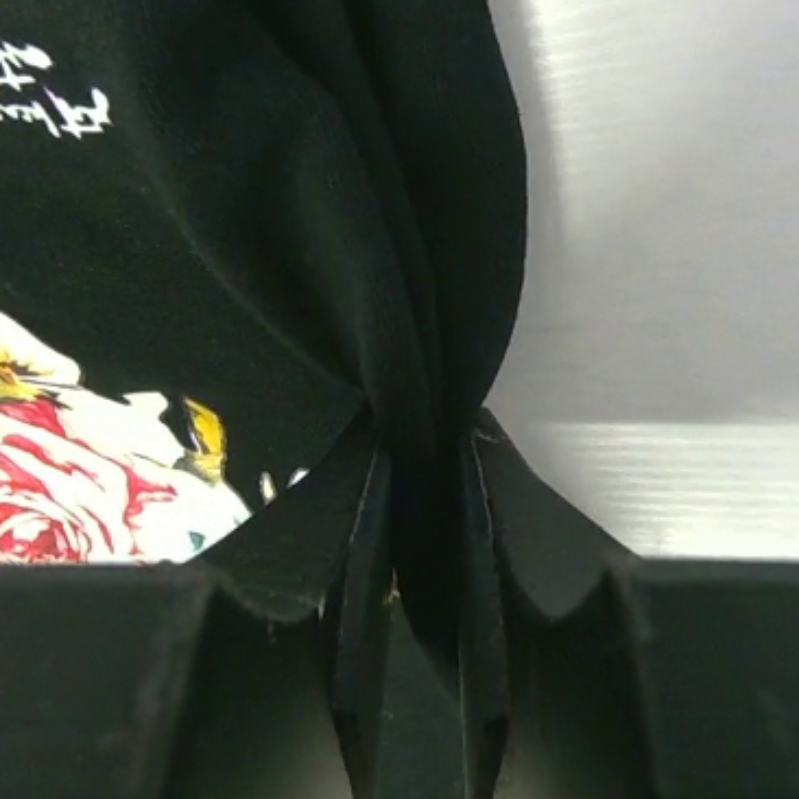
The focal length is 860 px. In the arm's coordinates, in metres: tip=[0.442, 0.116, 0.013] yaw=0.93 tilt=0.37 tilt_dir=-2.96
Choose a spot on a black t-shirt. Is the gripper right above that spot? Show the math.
Black t-shirt: at (138, 188)
Spot straight below the gripper: (427, 416)
Gap right in the image ≈ -0.042 m
Gap up in the image ≈ 0.043 m
Image right, in the arm's axes = (cos(yaw), sin(yaw)) = (cos(0.93), sin(0.93)) = (0.598, 0.802)
Image up, in the arm's axes = (-sin(yaw), cos(yaw)) = (-0.802, 0.598)
Move = gap right · image right + gap up · image up = -0.042 · (0.598, 0.802) + 0.043 · (-0.802, 0.598) = (-0.060, -0.008) m
New position = tip + move = (0.442, 0.116) + (-0.060, -0.008) = (0.382, 0.108) m
Distance to move = √((-0.060)² + (-0.008)²) = 0.061 m
Lined up (within 0.02 m)? 0.061 ≥ 0.02, so no
